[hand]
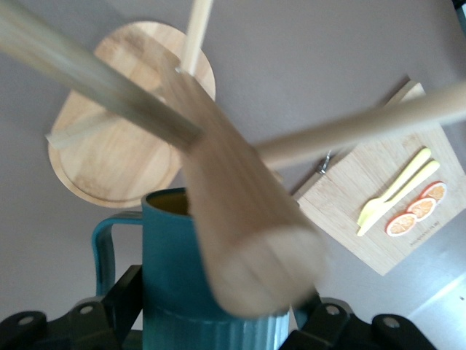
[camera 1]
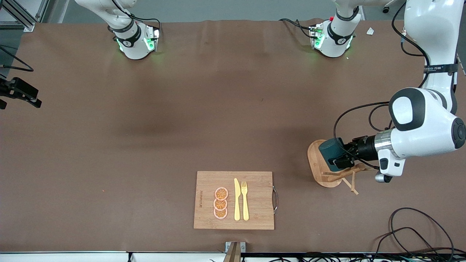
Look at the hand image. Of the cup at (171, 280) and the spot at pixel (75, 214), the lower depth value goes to the cup at (171, 280).
